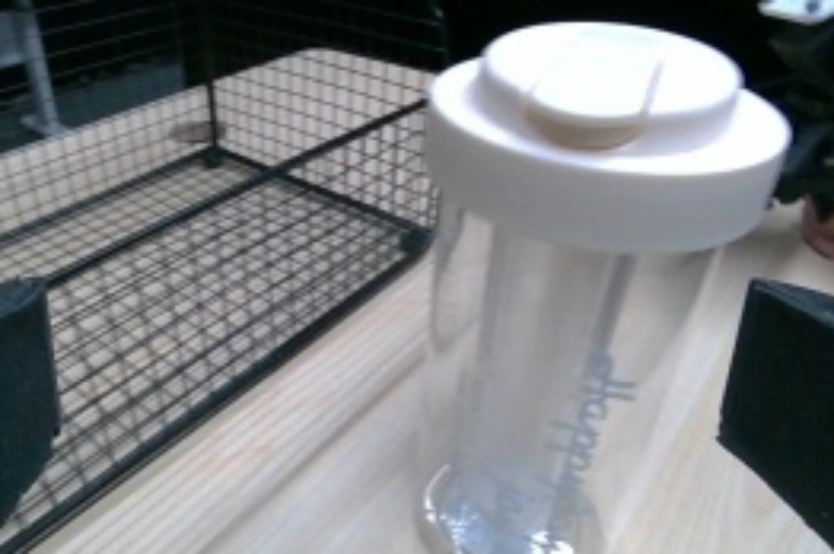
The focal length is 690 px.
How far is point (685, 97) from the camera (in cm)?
14.6
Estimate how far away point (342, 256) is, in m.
0.410
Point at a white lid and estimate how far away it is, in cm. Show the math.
Position in the image: (606, 144)
Edge pixels: (428, 136), (787, 136)
Size in the image = 787 − 428 = 359 px
True size ≈ 8.0 cm
Depth = focal length × true size / size in the image = 690 × 8.0 / 359 = 15.4 cm
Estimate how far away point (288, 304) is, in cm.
37.1
